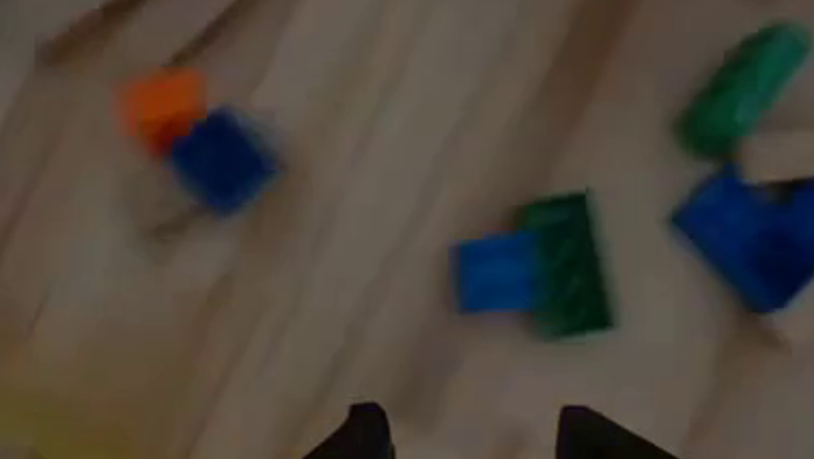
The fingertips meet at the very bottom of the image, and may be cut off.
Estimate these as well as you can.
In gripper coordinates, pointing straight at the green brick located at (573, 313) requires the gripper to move down.
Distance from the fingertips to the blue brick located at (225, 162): 210 mm.
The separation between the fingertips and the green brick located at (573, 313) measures 207 mm.
